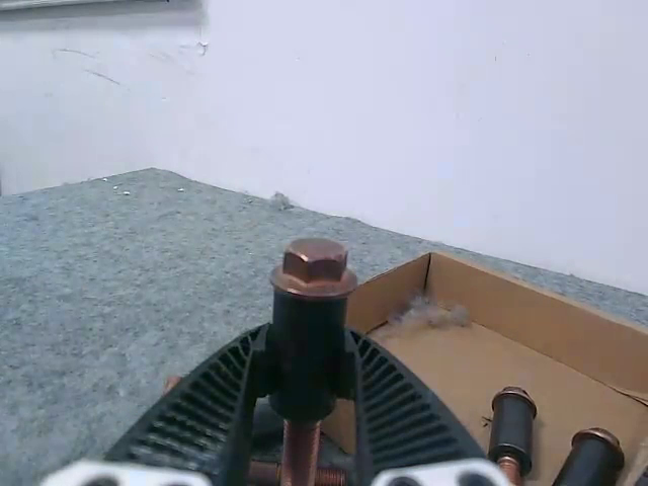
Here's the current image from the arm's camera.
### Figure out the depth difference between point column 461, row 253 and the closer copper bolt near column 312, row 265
About 15.0 inches

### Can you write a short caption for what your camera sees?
A gripper holds up a sleeved copper-coloured bolt beside an open cardboard box on a grey carpeted surface.

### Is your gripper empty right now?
No, it's holding a copper-coloured bolt with a black sleeve around it.

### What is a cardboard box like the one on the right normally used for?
It's normally used for storing, packing or carrying things.

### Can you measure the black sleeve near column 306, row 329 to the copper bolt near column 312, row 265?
About 0.7 inches

